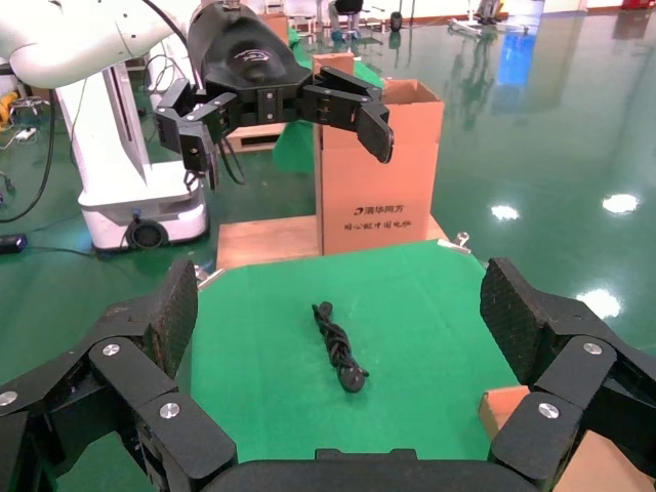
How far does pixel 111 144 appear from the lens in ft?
6.659

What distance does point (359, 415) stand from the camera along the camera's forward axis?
0.647 meters

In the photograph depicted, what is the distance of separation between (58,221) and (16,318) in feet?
2.608

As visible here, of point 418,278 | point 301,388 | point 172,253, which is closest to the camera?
point 301,388

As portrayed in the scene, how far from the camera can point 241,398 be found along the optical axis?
2.200 feet

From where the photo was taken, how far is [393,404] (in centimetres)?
66.4

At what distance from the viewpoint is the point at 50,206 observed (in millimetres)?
2568

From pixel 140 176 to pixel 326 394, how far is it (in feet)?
6.014

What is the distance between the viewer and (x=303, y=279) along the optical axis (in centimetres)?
91.8

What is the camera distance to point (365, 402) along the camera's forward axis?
66.6 cm

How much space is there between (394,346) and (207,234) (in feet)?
5.509

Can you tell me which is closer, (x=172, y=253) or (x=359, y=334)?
(x=359, y=334)

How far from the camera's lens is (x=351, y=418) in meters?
0.643

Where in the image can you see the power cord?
(337,347)

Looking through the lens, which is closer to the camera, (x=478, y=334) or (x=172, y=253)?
(x=478, y=334)

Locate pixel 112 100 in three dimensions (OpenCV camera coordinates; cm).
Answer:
(-95.8, -64.3, 194.9)

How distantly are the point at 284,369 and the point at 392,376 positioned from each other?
17.2 cm

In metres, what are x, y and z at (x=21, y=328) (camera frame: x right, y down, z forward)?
(-1.238, 0.333, 1.744)
